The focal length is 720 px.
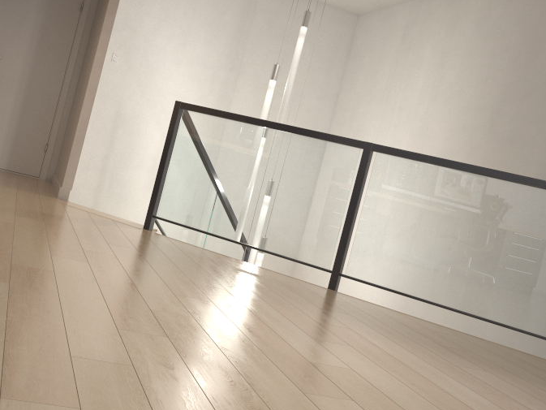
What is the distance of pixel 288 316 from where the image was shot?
345 cm

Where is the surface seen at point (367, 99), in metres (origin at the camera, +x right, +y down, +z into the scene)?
(1.01, -1.12, 7.65)

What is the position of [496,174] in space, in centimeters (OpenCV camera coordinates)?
(135, -19, 440)

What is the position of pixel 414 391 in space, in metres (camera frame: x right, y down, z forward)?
(0.51, 0.67, 2.64)

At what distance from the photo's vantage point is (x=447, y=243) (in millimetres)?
4515

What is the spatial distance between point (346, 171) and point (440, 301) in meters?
1.03

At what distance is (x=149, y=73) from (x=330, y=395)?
478 centimetres

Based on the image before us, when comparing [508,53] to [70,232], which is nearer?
[70,232]

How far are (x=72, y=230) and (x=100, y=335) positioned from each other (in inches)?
87.0

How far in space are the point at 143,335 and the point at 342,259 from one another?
8.24ft

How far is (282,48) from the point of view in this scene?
811cm

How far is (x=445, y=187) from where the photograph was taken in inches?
179

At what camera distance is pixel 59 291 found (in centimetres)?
273

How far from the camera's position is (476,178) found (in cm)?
447

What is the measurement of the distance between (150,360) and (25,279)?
0.86 meters

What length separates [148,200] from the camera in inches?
277

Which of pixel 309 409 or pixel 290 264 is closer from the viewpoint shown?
pixel 309 409

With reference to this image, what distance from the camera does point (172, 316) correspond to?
2813 mm

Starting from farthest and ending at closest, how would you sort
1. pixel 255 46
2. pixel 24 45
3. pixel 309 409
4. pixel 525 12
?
pixel 255 46 → pixel 24 45 → pixel 525 12 → pixel 309 409

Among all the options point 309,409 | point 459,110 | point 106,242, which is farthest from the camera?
point 459,110

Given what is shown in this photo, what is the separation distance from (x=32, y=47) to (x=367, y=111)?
3.54 m

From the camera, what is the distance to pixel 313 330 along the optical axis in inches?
129

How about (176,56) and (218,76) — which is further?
(218,76)
